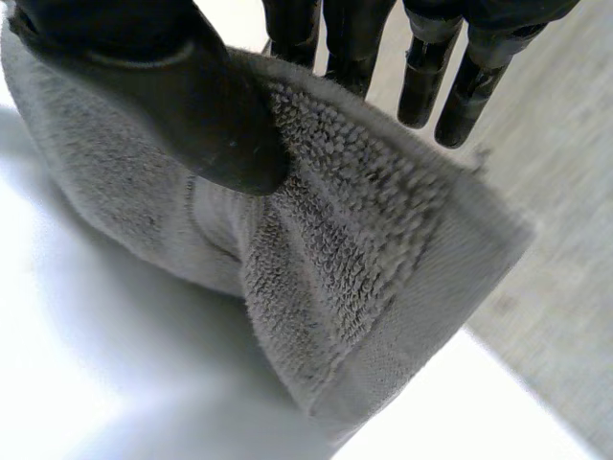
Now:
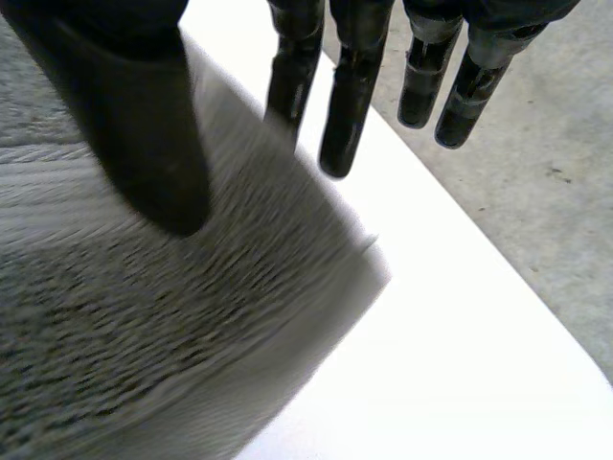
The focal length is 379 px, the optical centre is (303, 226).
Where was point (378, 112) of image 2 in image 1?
[471, 331]
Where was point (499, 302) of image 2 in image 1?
out of view
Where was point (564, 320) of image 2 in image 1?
out of view
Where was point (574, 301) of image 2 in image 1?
out of view
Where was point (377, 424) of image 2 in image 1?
out of view
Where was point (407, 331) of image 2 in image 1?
out of view
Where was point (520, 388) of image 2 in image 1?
out of view
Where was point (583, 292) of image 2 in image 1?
out of view
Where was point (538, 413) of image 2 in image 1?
out of view
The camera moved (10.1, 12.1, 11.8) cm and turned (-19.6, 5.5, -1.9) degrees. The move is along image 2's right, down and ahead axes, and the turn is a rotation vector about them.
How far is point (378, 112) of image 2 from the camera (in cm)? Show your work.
Match in image 1: (471, 331)
Lens distortion: small
Corrected for the turn = (471, 331) rotated by (19.6, -5.5, 1.9) degrees = (423, 202)
Shift in y = 202 - 112 = 90 px
Pixels from centre = 202 - 226 = -24 px
Depth = (focal length · move down - pixels from centre · move ahead) / shift = (379 · 12.1 - (-24) · 11.8) / 90 = (4585.9 - (-283.2)) / 90 = 4869.1 / 90 = 54.1 cm
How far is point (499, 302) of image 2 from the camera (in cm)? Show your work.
Match in image 1: out of view, so can't triangulate
Estimated depth ≈ 40.7 cm
